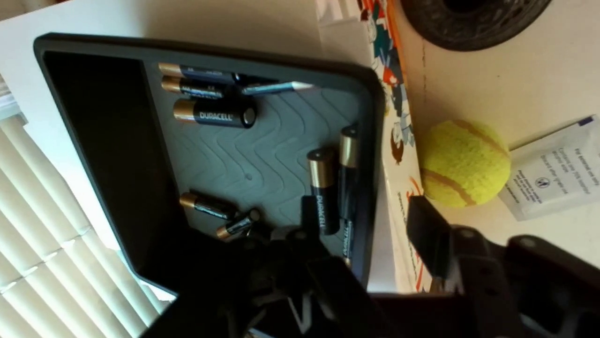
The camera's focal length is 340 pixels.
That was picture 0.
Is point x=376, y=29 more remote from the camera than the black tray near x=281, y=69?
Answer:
Yes
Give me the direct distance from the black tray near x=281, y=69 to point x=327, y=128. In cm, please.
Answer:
6.1 cm
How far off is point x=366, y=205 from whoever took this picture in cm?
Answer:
12.6 cm
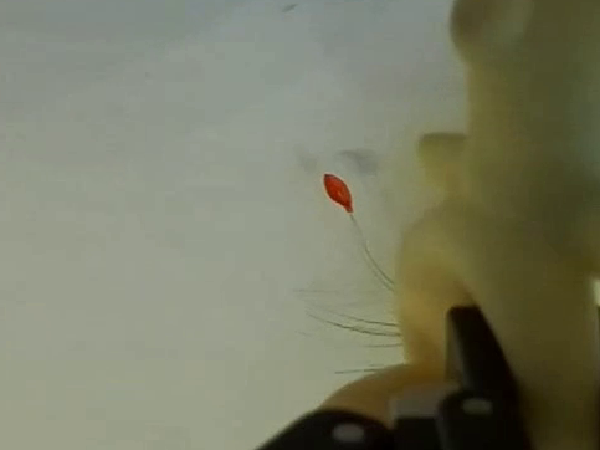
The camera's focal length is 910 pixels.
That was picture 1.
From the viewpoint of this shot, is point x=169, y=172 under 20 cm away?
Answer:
No
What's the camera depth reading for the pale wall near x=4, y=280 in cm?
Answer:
48.3 cm
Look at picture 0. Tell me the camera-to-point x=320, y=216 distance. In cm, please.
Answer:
18.2 cm
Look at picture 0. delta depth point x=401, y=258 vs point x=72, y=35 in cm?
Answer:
5.5 cm
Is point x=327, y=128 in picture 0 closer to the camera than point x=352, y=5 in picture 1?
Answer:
Yes
